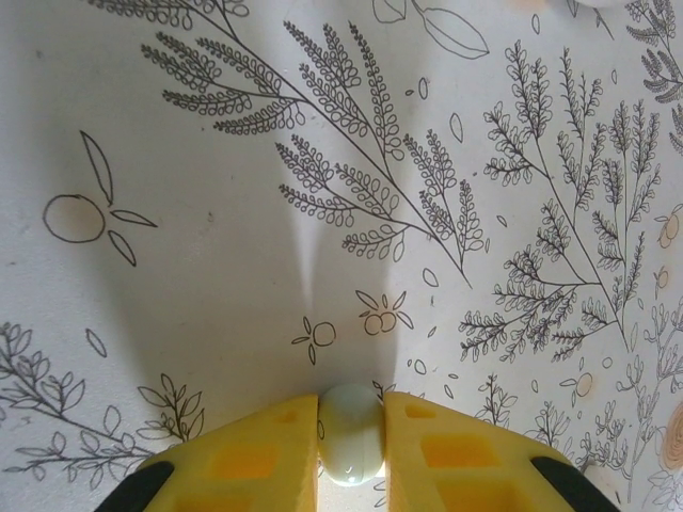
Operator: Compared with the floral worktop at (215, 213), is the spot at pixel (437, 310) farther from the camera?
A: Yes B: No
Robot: A
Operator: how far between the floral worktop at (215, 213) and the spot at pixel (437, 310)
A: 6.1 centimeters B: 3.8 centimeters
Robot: A
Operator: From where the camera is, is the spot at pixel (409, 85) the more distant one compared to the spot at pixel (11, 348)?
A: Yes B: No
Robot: A
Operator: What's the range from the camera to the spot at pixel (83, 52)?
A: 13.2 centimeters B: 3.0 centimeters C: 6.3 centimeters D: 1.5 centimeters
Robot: C
